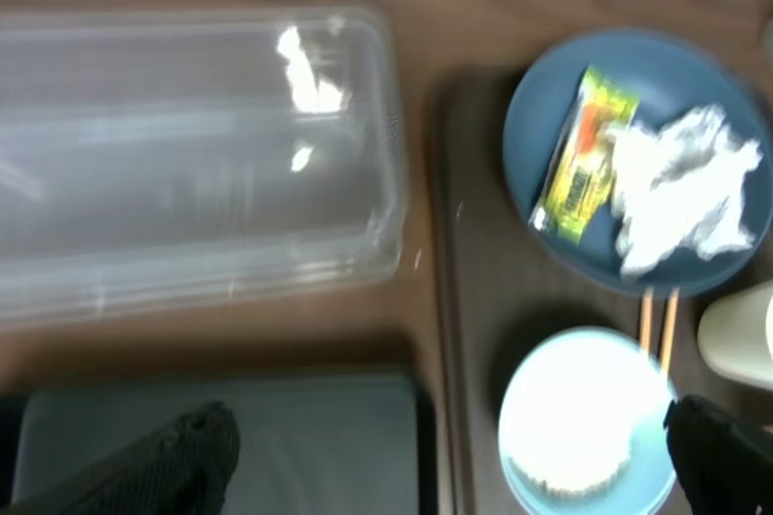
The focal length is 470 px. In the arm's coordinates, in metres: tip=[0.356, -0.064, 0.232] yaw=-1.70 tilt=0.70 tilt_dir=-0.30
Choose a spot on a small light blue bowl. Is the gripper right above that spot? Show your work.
Small light blue bowl: at (590, 349)
Going straight down, the gripper lands at: (397, 382)
Offset right in the image ~ 0.128 m
Offset up in the image ~ 0.024 m
Image right, in the arm's axes = (cos(yaw), sin(yaw)) = (cos(-1.70), sin(-1.70)) = (-0.129, -0.992)
Image up, in the arm's axes = (-sin(yaw), cos(yaw)) = (0.992, -0.129)
Move = offset right * image right + offset up * image up = 0.128 * (-0.129, -0.992) + 0.024 * (0.992, -0.129) = (0.007, -0.130) m
Goal = tip + move = (0.356, -0.064) + (0.007, -0.130) = (0.363, -0.194) m
Length of the move = sqrt(0.007**2 + (-0.130)**2) = 0.130 m
Lined up (within 0.02 m)? 0.130 >= 0.02, so no
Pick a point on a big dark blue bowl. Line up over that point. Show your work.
Big dark blue bowl: at (656, 66)
Going straight down, the gripper lands at: (397, 382)
Offset right in the image ~ 0.188 m
Offset up in the image ~ 0.239 m
Image right, in the arm's axes = (cos(yaw), sin(yaw)) = (cos(-1.70), sin(-1.70)) = (-0.129, -0.992)
Image up, in the arm's axes = (-sin(yaw), cos(yaw)) = (0.992, -0.129)
Move = offset right * image right + offset up * image up = 0.188 * (-0.129, -0.992) + 0.239 * (0.992, -0.129) = (0.213, -0.217) m
Goal = tip + move = (0.356, -0.064) + (0.213, -0.217) = (0.569, -0.281) m
Length of the move = sqrt(0.213**2 + (-0.217)**2) = 0.304 m
Lined up before the move (within 0.02 m)? 0.304 >= 0.02, so no
